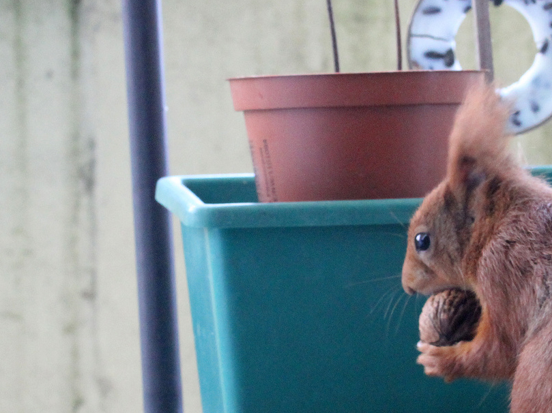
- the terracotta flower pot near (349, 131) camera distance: 1.033 metres
